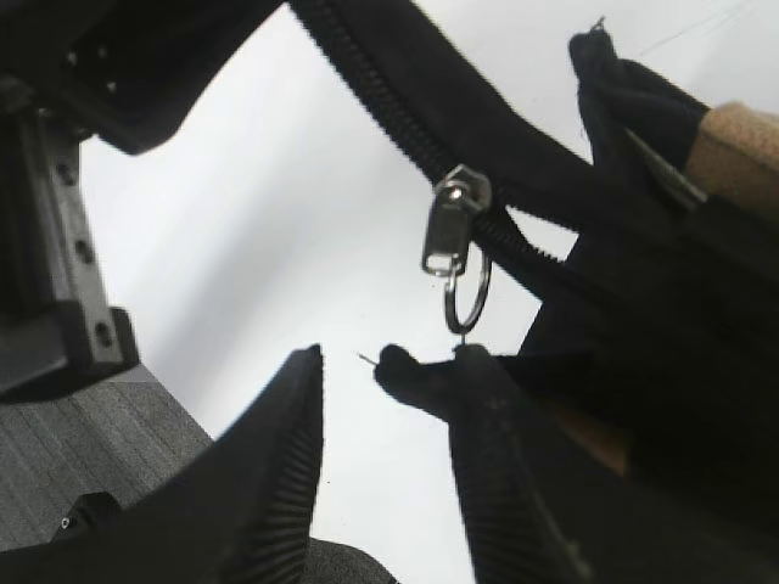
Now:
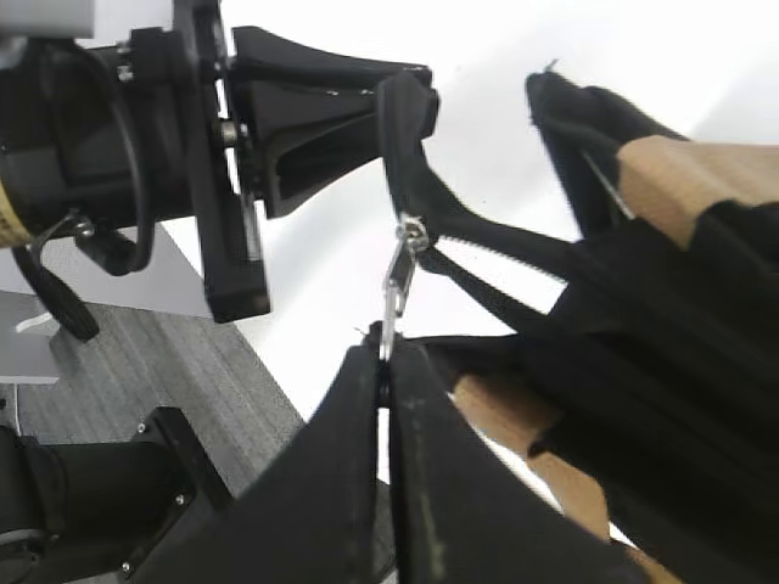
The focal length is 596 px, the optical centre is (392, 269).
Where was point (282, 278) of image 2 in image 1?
[229, 325]
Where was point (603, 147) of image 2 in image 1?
[678, 117]
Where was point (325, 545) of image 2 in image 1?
on the gripper
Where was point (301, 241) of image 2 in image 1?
[247, 282]
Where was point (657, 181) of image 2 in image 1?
[756, 151]
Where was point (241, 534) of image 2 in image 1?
on the gripper
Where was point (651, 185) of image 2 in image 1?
[746, 157]
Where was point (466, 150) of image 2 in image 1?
hidden
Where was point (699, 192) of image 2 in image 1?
out of view
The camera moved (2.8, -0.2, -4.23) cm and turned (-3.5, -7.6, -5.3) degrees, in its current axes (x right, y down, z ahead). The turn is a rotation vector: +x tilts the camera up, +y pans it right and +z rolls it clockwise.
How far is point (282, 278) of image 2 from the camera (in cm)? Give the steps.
Match in image 1: (229, 325)
Lens distortion: small
With the camera's turn undone = (229, 325) rotated by (3.5, 7.6, 5.3) degrees = (309, 276)
Shift in x = 309 − 282 = 27 px
Pixels from centre = 309 − 392 = -83 px
Depth = (focal length × move right − pixels from centre × move ahead) ÷ shift = (596 × 2.8 − (-83) × (-4.23)) ÷ 27 = (1668.8 − 351.09) ÷ 27 = 1317.71 ÷ 27 = 48.8 cm
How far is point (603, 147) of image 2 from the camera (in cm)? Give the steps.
Match in image 1: (678, 117)
Lens distortion: small
With the camera's turn undone = (678, 117) rotated by (3.5, 7.6, 5.3) degrees = (805, 97)
Shift in x = 805 − 603 = 202 px
Pixels from centre = 805 − 392 = 413 px
Depth = (focal length × move right − pixels from centre × move ahead) ÷ shift = (596 × 2.8 − 413 × (-4.23)) ÷ 202 = (1668.8 − (-1746.99)) ÷ 202 = 3415.79 ÷ 202 = 16.9 cm
